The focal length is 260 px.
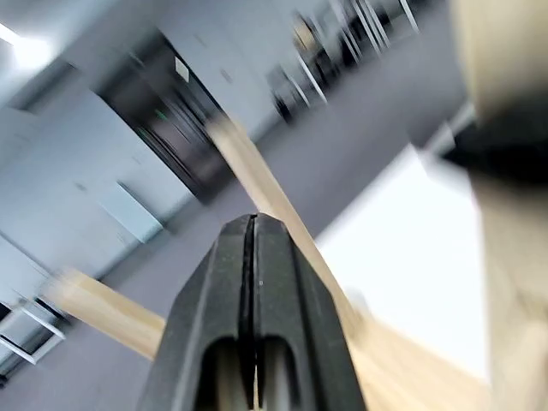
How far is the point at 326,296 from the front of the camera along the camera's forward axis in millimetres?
64

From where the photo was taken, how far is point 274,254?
67 millimetres

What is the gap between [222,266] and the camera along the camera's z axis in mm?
65

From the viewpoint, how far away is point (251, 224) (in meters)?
0.077

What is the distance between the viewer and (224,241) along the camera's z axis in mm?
71
